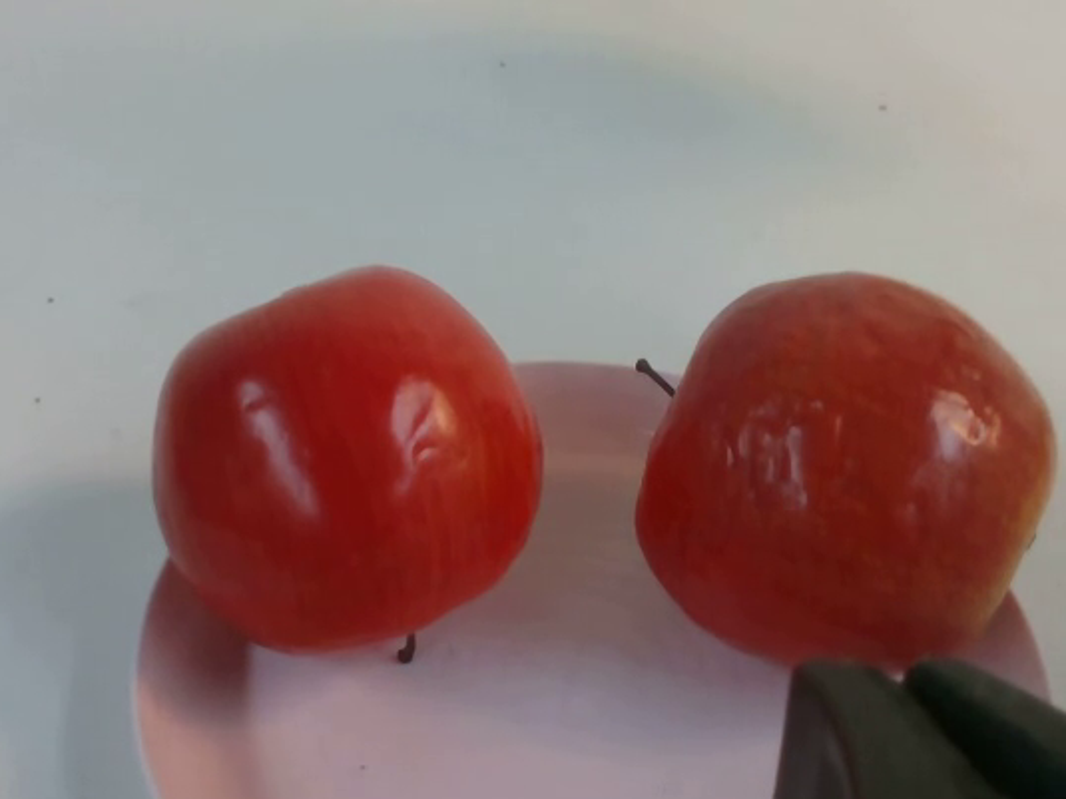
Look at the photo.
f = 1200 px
### Of two statements, 'the red apple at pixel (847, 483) is left of the centre' and 'the red apple is right of the centre', which is false, the second or the first?
the first

### Would pulling the red apple to the right bring it closer to the centre of the photo?
no

